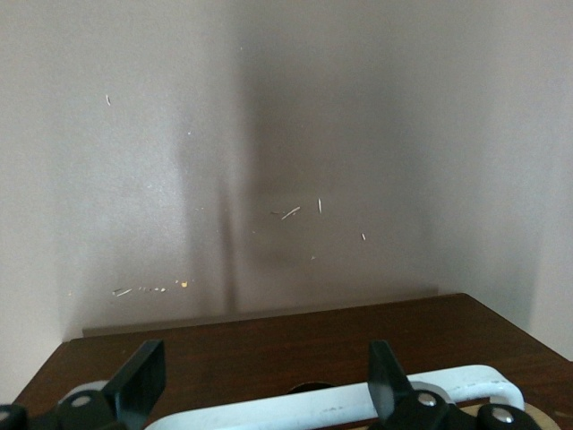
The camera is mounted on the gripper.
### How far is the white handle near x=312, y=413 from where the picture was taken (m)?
Approximately 0.146 meters

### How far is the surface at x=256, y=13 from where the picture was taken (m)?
Approximately 0.238 meters

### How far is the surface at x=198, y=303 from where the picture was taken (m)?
Approximately 0.276 meters

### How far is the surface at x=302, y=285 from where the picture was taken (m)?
Approximately 0.289 meters

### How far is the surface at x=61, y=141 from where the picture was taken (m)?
Approximately 0.233 meters

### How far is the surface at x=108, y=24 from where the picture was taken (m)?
Approximately 0.223 meters

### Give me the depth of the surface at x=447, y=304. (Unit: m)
Approximately 0.300 meters

